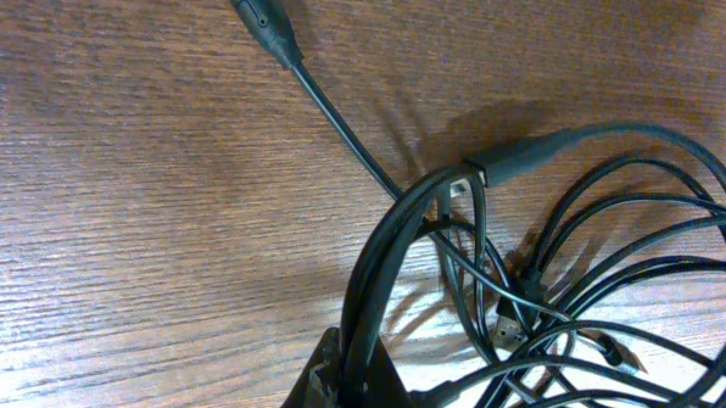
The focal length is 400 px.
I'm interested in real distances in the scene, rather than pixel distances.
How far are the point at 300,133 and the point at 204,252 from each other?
47mm

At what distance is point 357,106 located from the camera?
0.393 feet

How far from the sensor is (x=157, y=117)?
10.5 centimetres

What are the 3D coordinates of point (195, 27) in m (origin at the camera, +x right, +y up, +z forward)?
(-0.043, 0.045, 0.101)

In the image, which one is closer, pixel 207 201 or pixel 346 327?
pixel 346 327

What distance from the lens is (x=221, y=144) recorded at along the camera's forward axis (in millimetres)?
112

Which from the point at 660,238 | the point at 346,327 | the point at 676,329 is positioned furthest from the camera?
the point at 676,329

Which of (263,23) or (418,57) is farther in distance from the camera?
(418,57)

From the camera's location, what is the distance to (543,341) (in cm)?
15.9

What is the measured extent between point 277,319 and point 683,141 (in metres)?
0.175

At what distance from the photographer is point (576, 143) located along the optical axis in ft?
0.483

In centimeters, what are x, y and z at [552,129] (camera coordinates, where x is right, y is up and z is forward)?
(6.9, 2.7, 14.4)

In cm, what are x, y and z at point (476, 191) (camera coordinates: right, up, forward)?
(3.7, 0.4, 13.0)

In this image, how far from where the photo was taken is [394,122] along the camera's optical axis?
4.92 inches

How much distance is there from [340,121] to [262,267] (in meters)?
0.053

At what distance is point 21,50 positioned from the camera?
9.2cm

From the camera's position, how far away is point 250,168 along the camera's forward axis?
11.6cm

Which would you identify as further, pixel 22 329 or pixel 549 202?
pixel 549 202

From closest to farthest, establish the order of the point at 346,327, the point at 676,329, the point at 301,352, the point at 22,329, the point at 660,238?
the point at 346,327
the point at 22,329
the point at 301,352
the point at 660,238
the point at 676,329

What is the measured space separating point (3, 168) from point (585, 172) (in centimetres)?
18.7

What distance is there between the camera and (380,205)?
0.133 m

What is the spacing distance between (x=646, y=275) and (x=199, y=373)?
191 mm

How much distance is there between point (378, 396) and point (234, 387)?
0.096 metres
